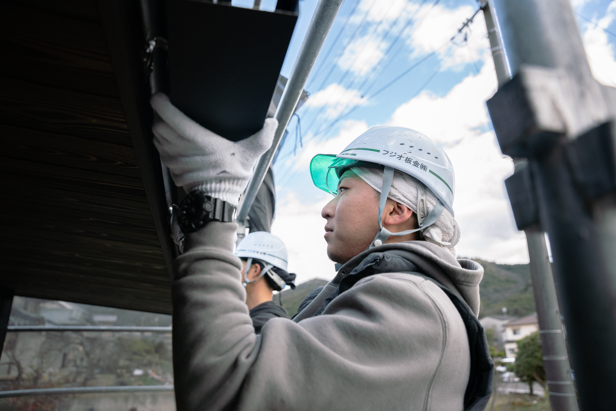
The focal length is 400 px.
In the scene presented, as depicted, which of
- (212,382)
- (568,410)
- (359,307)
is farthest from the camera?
(568,410)

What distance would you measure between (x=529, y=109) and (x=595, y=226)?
39cm

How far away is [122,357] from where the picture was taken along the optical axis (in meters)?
5.38

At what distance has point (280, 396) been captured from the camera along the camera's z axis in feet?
3.35

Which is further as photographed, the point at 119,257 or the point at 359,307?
the point at 119,257

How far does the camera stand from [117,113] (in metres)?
1.13

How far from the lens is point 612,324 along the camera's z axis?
3.90 ft

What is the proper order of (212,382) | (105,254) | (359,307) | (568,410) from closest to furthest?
(212,382), (359,307), (105,254), (568,410)

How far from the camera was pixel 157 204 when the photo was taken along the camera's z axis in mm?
1637

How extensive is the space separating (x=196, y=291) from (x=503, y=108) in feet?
3.63

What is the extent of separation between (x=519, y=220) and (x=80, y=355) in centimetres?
554

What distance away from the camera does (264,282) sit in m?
4.31

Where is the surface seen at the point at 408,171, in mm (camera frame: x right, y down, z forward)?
(472, -161, 1885)

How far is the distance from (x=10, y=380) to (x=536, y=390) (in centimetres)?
3597

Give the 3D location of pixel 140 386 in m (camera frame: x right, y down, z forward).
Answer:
(-2.29, 2.47, 5.45)

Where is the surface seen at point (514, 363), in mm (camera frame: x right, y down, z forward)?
(14672, 11248, 28453)

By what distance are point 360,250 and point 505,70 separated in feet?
19.2

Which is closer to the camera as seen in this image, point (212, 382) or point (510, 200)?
point (212, 382)

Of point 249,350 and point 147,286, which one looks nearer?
point 249,350

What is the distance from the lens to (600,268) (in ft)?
3.78

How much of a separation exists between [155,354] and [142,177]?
494 cm

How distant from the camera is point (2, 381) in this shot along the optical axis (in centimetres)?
456

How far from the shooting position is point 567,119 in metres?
1.17
